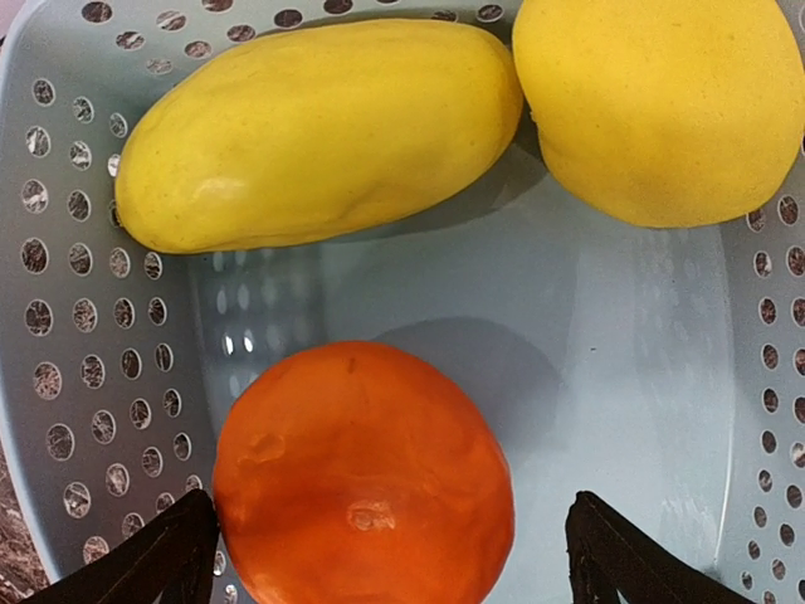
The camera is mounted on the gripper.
Q1. What two moves in the plane normal to the approach direction would put the TCP in line with the food located at column 361, row 483?
A1. Left by 0.2 inches and up by 0.8 inches.

Q2. Distance of the food located at column 361, row 483 from the lens?
A2. Around 3.2 inches.

